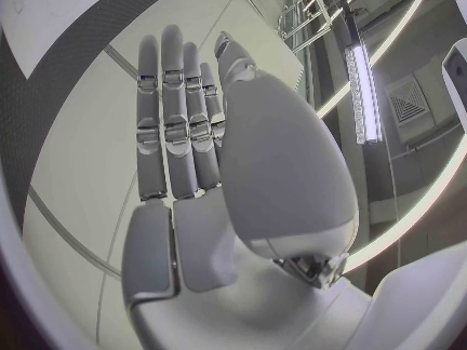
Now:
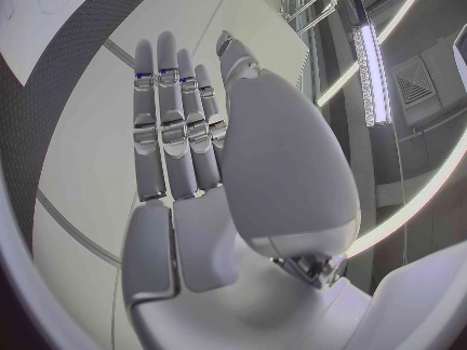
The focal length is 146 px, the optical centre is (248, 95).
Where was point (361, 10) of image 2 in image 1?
[354, 31]
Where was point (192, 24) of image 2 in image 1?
[190, 36]
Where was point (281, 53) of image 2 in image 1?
[276, 70]
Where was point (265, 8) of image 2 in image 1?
[262, 25]
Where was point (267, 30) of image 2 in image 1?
[263, 47]
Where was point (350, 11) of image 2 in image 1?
[345, 31]
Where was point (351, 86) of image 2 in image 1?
[345, 105]
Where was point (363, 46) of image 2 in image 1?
[355, 67]
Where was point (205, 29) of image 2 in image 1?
[203, 43]
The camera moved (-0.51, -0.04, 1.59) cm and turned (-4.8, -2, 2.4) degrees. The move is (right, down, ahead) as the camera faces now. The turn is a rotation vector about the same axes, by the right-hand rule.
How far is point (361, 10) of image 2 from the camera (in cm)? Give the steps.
Same point in image 1: (354, 31)
Lens distortion: too large to triangulate
Depth ~ 52.7 cm
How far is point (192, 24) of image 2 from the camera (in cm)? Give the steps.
Same point in image 1: (190, 36)
Lens distortion: too large to triangulate
Depth ~ 107.0 cm
